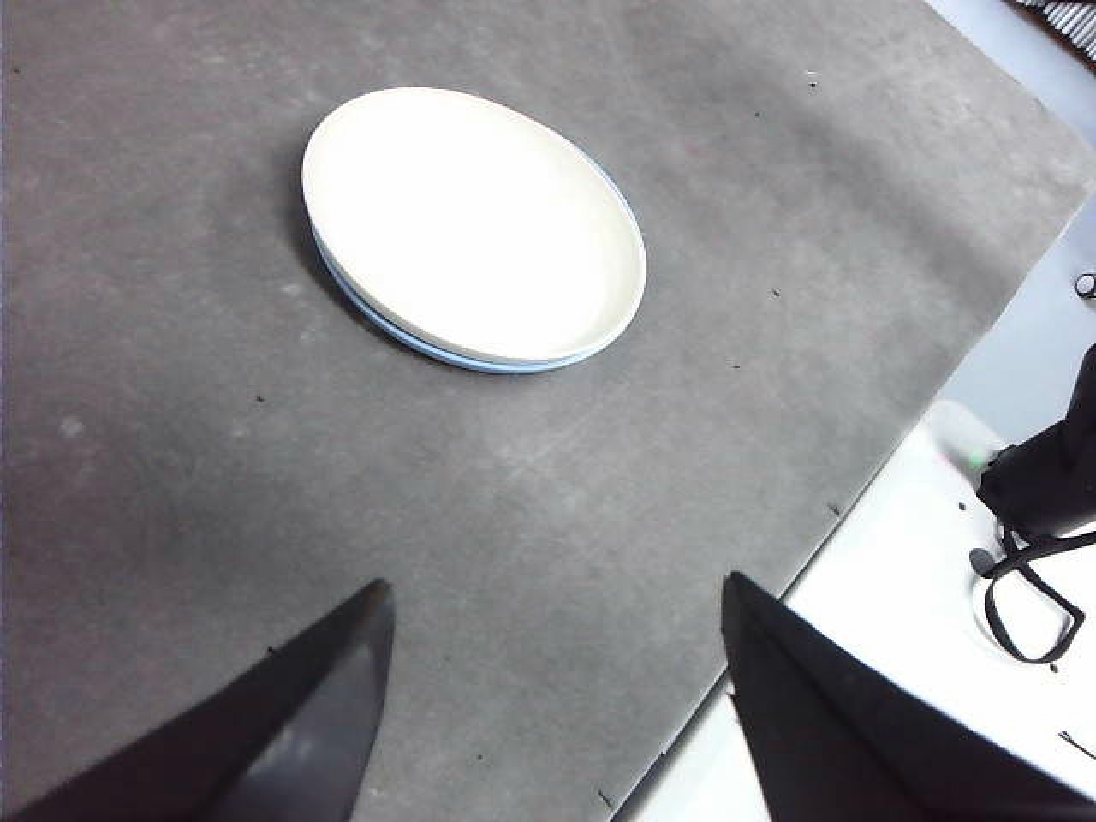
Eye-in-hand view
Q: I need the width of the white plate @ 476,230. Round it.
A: 0.21 m
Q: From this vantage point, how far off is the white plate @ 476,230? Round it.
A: 0.48 m
